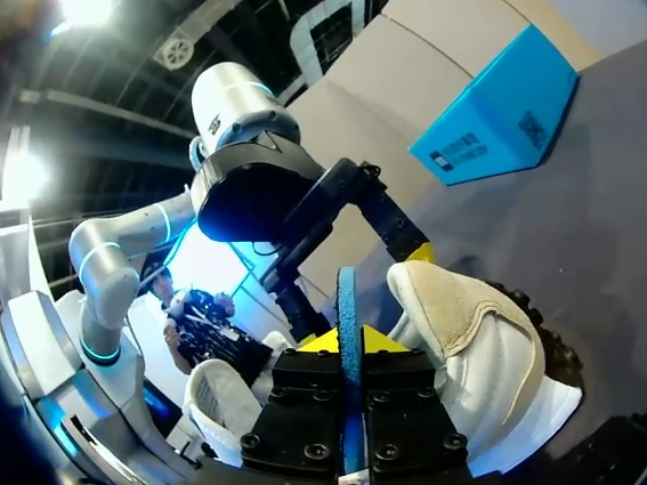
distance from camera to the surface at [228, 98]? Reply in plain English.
The surface at [228, 98] lies at roughly 201 millimeters from the camera.
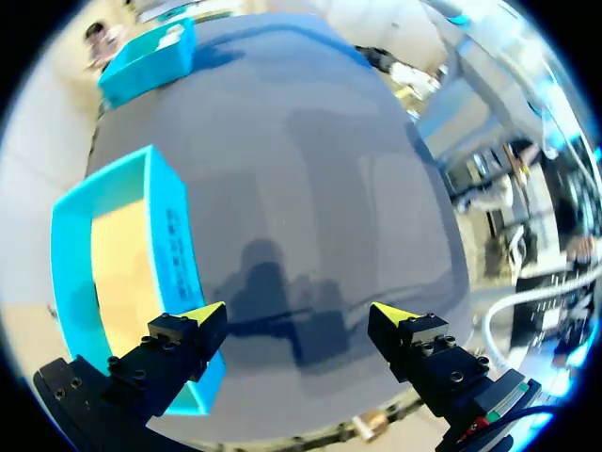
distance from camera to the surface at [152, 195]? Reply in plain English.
The surface at [152, 195] lies at roughly 203 millimeters from the camera.
